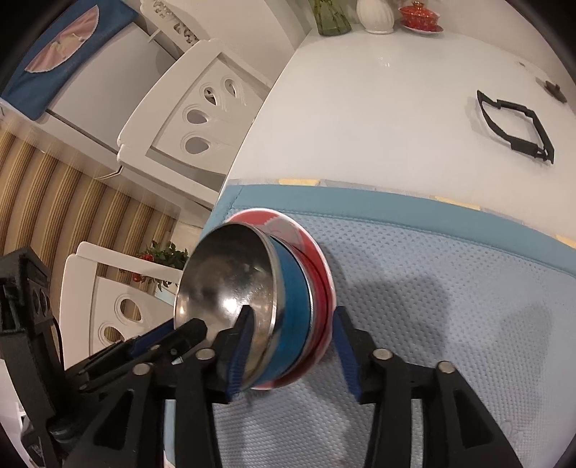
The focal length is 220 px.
what is distance of the surface at (x=291, y=312) to the camera
No need to be exact. 0.13 m
Distance from the surface at (x=428, y=258) to the surface at (x=194, y=430)? No need to be exact. 0.21 m
camera to the surface at (x=295, y=391) distance pls
No need to be exact. 0.20 m
